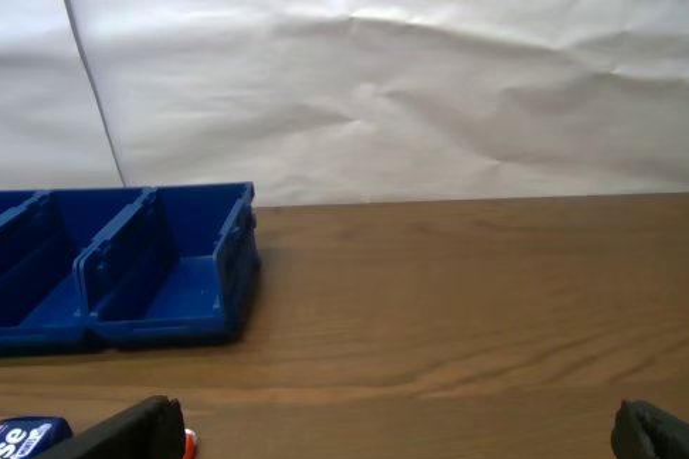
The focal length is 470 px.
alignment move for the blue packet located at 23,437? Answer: Left 21.8 centimeters and down 13.9 centimeters.
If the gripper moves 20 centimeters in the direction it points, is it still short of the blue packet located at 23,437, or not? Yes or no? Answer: No.
